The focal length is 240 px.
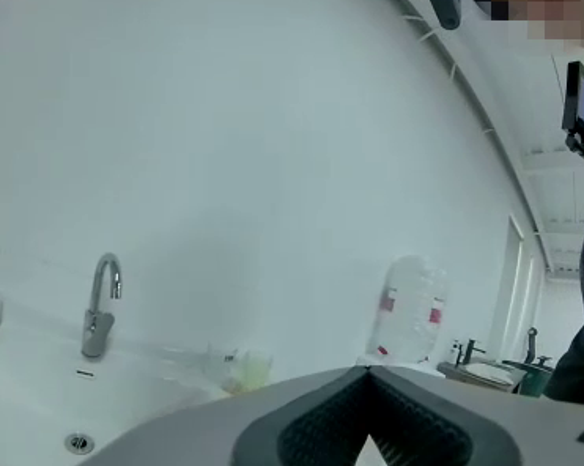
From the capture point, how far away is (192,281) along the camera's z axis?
0.68 metres

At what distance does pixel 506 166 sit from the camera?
1874mm

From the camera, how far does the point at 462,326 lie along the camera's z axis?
141.2 centimetres

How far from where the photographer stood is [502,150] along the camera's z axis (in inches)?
71.01

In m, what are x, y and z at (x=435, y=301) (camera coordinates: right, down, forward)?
(0.708, 0.347, 1.011)

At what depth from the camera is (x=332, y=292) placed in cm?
91.8

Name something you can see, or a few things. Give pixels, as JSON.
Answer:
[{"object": "thin black cable", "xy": [583, 263]}]

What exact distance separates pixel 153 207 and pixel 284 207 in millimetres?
390

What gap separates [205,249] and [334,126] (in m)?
0.66

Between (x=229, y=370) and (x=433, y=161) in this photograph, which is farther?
(x=433, y=161)

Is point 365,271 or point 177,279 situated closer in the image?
point 177,279

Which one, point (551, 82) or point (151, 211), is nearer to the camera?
point (151, 211)

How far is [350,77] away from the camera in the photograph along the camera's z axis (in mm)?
948

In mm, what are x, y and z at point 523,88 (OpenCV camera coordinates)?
(1892, -1380, 1288)

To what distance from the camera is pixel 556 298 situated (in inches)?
88.79

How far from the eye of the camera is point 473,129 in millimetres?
1519

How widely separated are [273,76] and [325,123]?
25.6 centimetres

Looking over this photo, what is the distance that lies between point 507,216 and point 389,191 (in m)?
2.02
